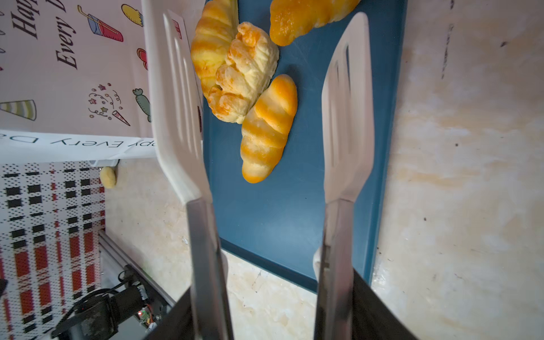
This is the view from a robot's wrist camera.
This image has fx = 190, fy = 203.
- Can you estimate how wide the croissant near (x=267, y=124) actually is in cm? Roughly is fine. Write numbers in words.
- Six centimetres.
